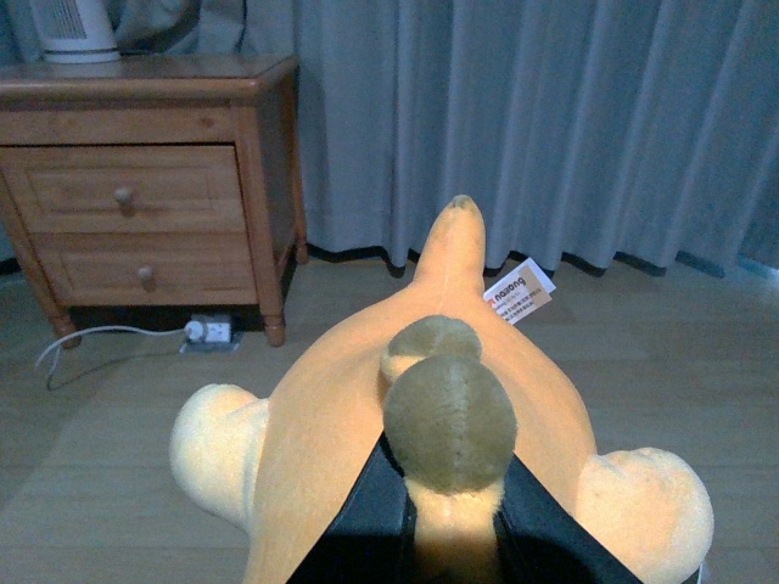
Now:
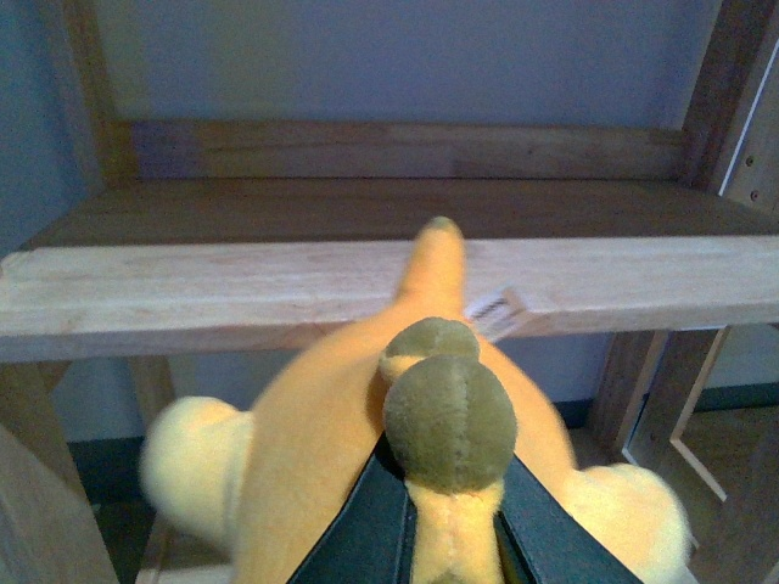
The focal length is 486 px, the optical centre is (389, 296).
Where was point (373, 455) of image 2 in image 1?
on the gripper
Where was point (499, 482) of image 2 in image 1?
on the gripper
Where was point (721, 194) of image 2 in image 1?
out of view
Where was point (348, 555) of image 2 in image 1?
on the gripper
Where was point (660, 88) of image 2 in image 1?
out of view
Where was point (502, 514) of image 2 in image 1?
on the gripper
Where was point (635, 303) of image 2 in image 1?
out of view
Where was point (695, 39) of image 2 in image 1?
out of view
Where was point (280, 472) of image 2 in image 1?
moved
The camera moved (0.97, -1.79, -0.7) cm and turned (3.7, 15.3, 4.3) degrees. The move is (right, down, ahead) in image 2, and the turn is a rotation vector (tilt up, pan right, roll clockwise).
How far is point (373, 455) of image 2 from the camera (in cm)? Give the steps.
In image 1: it moves with the camera, so can't triangulate
Estimated depth ≈ 7.9 cm
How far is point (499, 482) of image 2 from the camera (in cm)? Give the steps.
In image 1: it moves with the camera, so can't triangulate
Estimated depth ≈ 7.2 cm
